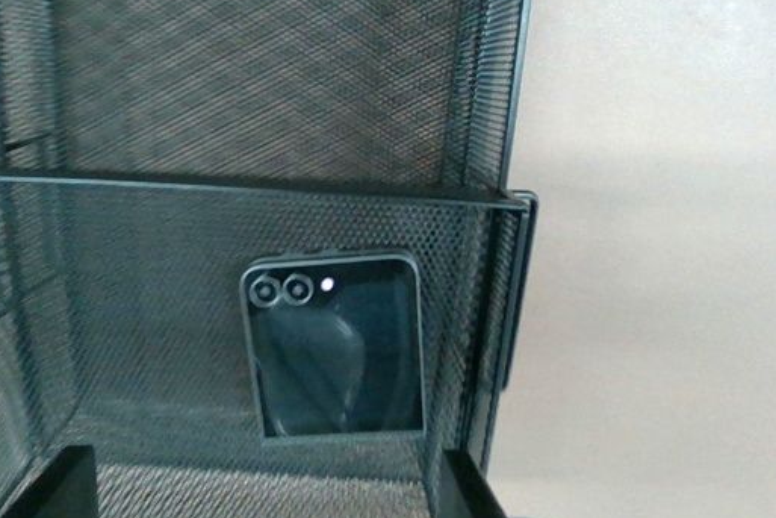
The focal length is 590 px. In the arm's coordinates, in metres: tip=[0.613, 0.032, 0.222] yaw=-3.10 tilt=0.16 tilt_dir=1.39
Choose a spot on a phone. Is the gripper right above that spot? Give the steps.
Phone: at (333, 335)
Going straight down, the gripper lands at: (291, 341)
Offset right in the picture ≈ 0.017 m
Offset up in the picture ≈ 0.003 m
Picture right, in the arm's axes = (cos(yaw), sin(yaw)) = (cos(-3.10), sin(-3.10)) = (-0.999, -0.042)
Picture up, in the arm's axes = (-sin(yaw), cos(yaw)) = (0.042, -0.999)
Move = offset right × picture right + offset up × picture up = 0.017 × (-0.999, -0.042) + 0.003 × (0.042, -0.999) = (-0.017, -0.004) m
Target = tip + move = (0.613, 0.032) + (-0.017, -0.004) = (0.596, 0.028) m
Length of the move = √((-0.017)² + (-0.004)²) = 0.017 m
Lined up (within 0.02 m)? 0.017 < 0.02, so yes
